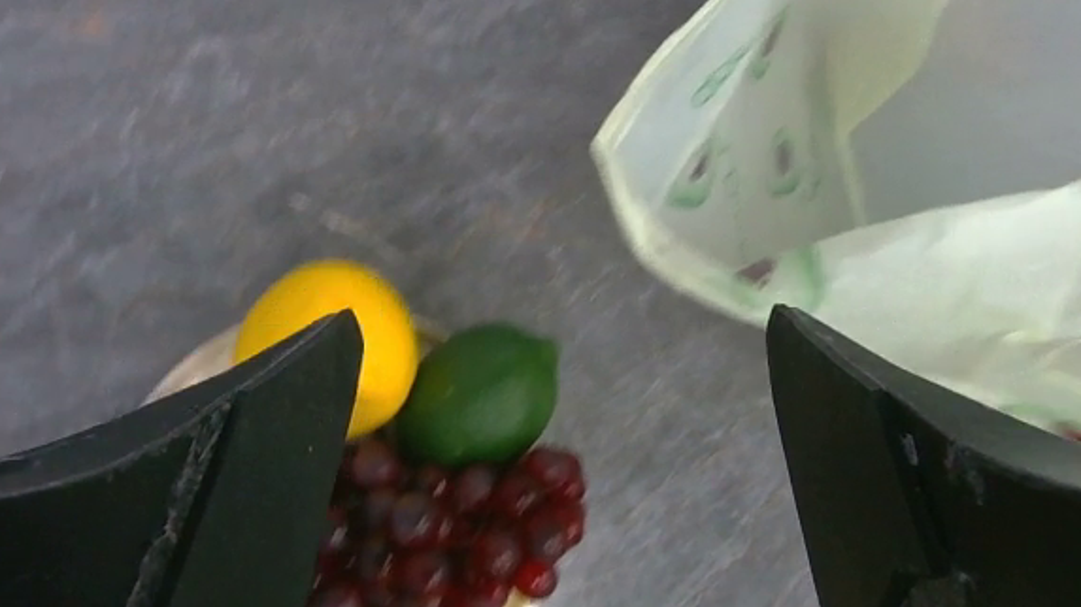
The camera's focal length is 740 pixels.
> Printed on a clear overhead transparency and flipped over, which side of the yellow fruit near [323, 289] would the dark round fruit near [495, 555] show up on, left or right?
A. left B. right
A. left
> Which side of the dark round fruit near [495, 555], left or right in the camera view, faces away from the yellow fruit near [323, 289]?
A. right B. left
A. right
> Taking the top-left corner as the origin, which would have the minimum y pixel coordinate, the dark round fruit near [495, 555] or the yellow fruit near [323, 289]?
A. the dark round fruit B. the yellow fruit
B. the yellow fruit
